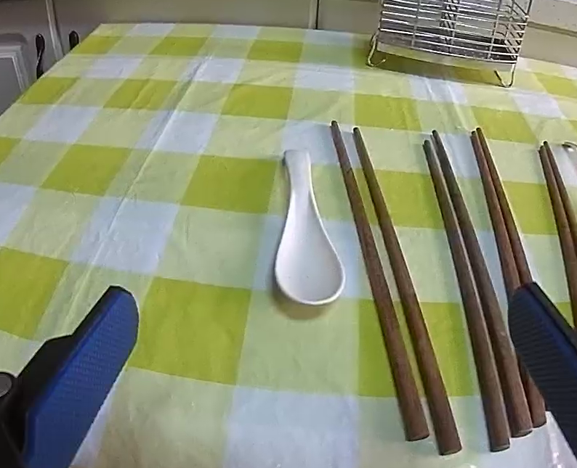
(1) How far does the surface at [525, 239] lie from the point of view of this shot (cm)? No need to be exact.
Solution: 27 centimeters
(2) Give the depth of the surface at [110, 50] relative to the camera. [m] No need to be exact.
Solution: 0.46 meters
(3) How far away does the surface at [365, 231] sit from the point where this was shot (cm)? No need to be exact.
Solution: 27 centimeters
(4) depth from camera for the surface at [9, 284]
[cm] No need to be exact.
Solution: 23 centimeters
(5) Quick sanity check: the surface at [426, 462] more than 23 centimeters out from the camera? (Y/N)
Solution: N
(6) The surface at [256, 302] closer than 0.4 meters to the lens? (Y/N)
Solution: Y
